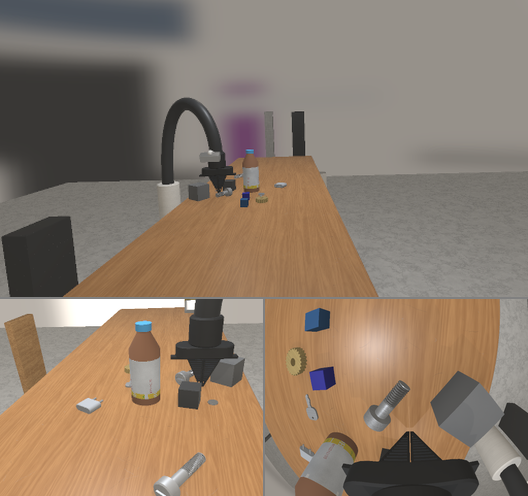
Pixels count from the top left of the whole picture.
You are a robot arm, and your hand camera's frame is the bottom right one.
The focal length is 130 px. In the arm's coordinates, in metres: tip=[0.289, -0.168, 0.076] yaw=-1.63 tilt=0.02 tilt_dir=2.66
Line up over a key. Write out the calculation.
Key: at (311, 410)
Going straight down, the gripper lands at: (409, 429)
Gap right in the image: about -0.155 m
Gap up in the image: about 0.032 m
Image right, in the arm's axes = (cos(yaw), sin(yaw)) = (cos(-1.63), sin(-1.63)) = (-0.059, -0.998)
Image up, in the arm's axes = (-sin(yaw), cos(yaw)) = (0.998, -0.059)
Move = gap right * image right + gap up * image up = -0.155 * (-0.059, -0.998) + 0.032 * (0.998, -0.059) = (0.041, 0.153) m
New position = tip + move = (0.289, -0.168) + (0.041, 0.153) = (0.330, -0.015) m
Length of the move = sqrt(0.041^2 + 0.153^2) = 0.158 m
Lined up before the move (within 0.02 m)? 0.158 >= 0.02, so no
